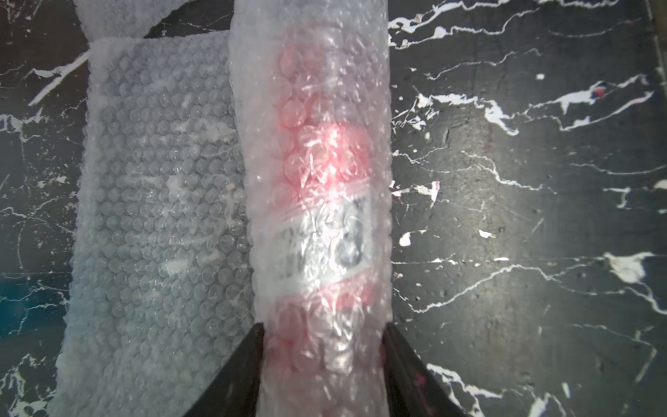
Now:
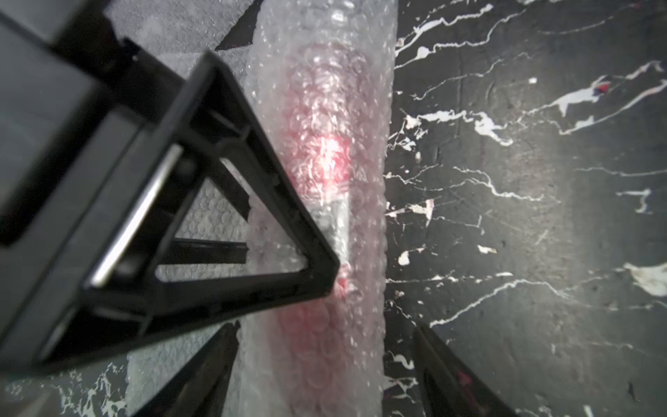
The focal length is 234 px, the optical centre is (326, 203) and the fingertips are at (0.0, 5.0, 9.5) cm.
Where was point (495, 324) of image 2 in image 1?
[489, 307]
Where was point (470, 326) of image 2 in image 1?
[466, 309]
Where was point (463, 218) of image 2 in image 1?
[467, 202]
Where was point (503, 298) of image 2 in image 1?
[498, 282]
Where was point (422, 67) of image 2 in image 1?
[438, 48]
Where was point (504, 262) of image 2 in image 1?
[502, 247]
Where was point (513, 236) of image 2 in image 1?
[512, 222]
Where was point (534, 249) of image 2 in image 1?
[529, 236]
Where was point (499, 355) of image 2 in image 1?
[490, 336]
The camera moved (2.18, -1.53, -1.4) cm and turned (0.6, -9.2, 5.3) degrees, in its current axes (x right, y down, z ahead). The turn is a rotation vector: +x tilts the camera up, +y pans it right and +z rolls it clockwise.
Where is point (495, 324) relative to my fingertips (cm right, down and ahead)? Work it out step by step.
Match in image 1: (489, 307)
Lens distortion: small
With the camera's turn undone = (489, 307) rotated by (-0.6, 9.2, -5.3) degrees = (565, 306)
Shift in x = 565 - 495 = 70 px
Pixels from centre = 565 - 326 = 239 px
Depth = (focal length * move right - pixels from centre * move ahead) / shift = (234 * 2.18 - 239 * (-1.4)) / 70 = (510.12 - (-334.6)) / 70 = 844.72 / 70 = 12.1 cm
Right of the camera ~ 8.8 cm
Down from the camera ~ 5.9 cm
From the fingertips = (right, down, depth) - fingertips = (8.8, 5.9, 12.1) - (0.0, 5.0, 9.5) = (8.8, 0.9, 2.6) cm
Between the fingers? no
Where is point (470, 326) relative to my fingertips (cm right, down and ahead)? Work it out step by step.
Match in image 1: (466, 309)
Lens distortion: small
With the camera's turn undone = (466, 309) rotated by (-0.6, 9.2, -5.3) degrees = (535, 309)
Shift in x = 535 - 470 = 65 px
Pixels from centre = 535 - 326 = 209 px
Depth = (focal length * move right - pixels from centre * move ahead) / shift = (234 * 2.18 - 209 * (-1.4)) / 65 = (510.12 - (-292.6)) / 65 = 802.72 / 65 = 12.3 cm
Right of the camera ~ 7.6 cm
Down from the camera ~ 6.1 cm
From the fingertips = (right, down, depth) - fingertips = (7.6, 6.1, 12.3) - (0.0, 5.0, 9.5) = (7.6, 1.1, 2.8) cm
Between the fingers? no
